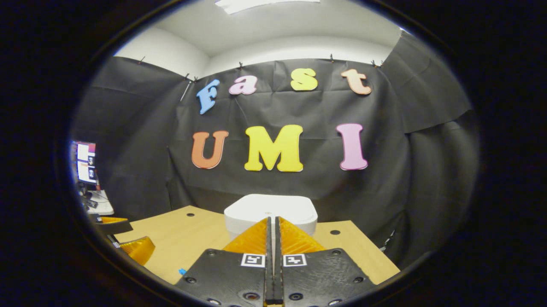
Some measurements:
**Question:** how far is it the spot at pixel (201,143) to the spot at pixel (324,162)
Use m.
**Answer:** 0.851 metres

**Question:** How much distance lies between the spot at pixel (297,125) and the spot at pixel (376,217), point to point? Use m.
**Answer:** 0.835 metres

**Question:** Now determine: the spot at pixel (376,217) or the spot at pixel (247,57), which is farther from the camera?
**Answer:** the spot at pixel (247,57)

